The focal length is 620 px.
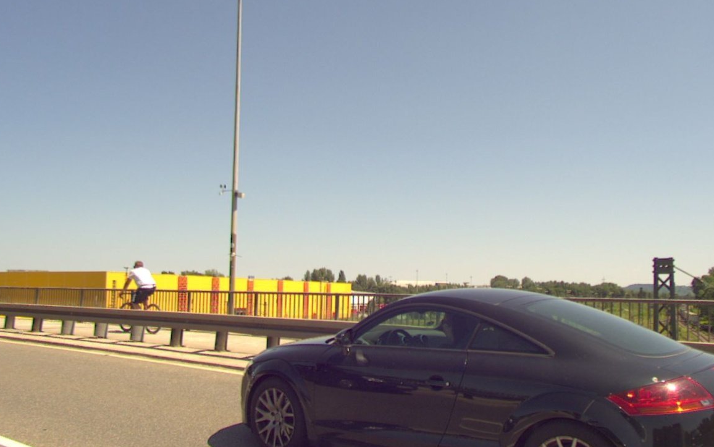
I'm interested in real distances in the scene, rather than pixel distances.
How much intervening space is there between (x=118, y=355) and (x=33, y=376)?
7.49 ft

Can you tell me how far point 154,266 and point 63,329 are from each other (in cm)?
388

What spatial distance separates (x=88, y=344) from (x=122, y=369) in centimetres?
339

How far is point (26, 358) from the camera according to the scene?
36.4 ft

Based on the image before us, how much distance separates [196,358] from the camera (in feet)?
34.0

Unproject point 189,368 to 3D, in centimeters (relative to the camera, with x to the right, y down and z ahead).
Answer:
(-262, 223, 968)

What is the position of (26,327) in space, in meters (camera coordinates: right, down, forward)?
(-9.10, 2.81, 17.17)

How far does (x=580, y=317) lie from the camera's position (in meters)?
3.40

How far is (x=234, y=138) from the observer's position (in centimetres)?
1578

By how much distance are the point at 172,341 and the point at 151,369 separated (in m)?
3.57

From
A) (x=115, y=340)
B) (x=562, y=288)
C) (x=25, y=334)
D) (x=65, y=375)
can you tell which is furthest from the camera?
(x=25, y=334)

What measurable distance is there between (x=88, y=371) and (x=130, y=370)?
632mm

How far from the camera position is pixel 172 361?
10.3 meters

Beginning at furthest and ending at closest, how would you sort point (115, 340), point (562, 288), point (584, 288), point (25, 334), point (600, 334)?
point (25, 334) → point (115, 340) → point (562, 288) → point (584, 288) → point (600, 334)

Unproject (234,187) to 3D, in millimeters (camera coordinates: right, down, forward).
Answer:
(-3056, -859, 15638)

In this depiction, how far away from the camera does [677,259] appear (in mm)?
12050

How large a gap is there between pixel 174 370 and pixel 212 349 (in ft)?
6.67

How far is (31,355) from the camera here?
11538 mm

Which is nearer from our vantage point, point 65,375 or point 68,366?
point 65,375

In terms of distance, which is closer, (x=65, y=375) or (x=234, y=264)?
(x=65, y=375)

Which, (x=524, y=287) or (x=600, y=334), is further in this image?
(x=524, y=287)

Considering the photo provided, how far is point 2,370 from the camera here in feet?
32.0

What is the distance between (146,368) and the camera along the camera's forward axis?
9.82 metres
